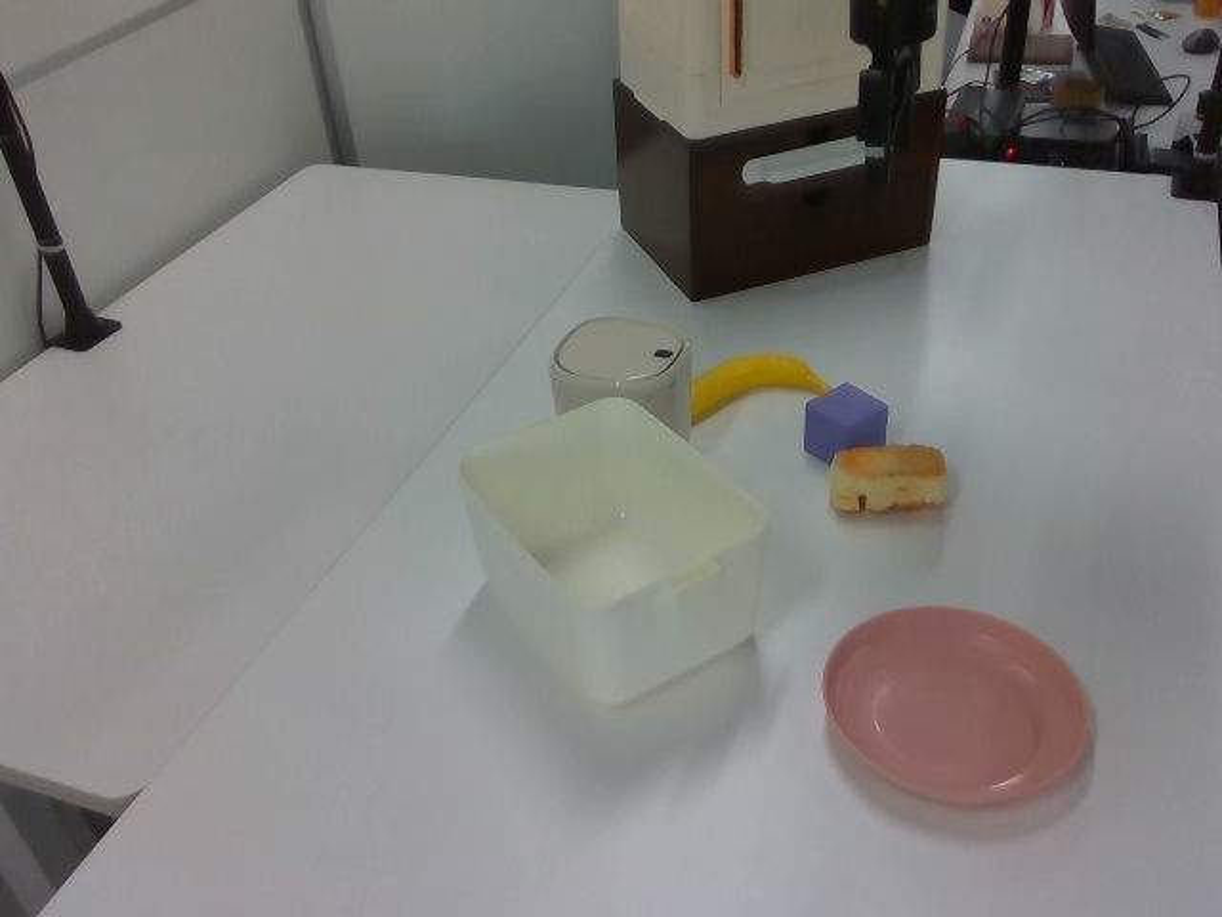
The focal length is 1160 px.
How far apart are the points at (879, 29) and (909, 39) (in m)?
0.03
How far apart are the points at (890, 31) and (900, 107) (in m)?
0.07
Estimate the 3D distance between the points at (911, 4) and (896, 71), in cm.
5.7
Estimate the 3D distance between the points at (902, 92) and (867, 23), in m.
0.07
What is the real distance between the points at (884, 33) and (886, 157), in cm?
10.6
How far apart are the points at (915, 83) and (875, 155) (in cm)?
9.0
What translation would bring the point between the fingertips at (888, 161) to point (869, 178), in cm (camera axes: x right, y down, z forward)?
-2.6, 2.4, -3.4
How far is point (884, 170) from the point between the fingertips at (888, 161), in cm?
5.1
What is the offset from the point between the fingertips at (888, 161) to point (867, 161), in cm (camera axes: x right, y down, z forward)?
-2.9, 1.1, -4.3
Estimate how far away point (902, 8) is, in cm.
98.4
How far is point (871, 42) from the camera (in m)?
1.01
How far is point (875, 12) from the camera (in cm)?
99.1
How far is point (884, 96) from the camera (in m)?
0.99
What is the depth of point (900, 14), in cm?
98.6
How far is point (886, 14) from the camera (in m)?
0.99
